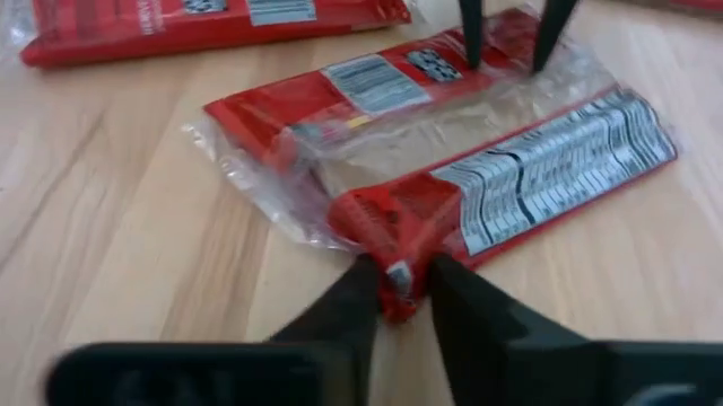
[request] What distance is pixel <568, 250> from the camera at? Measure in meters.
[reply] 0.126 m
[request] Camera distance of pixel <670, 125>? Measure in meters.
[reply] 0.164 m
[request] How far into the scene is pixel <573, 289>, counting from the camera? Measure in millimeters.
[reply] 119 mm
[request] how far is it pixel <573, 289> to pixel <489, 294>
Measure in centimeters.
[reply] 6.1 cm
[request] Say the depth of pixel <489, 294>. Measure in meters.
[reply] 0.076 m
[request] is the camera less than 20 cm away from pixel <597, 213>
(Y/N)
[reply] Y
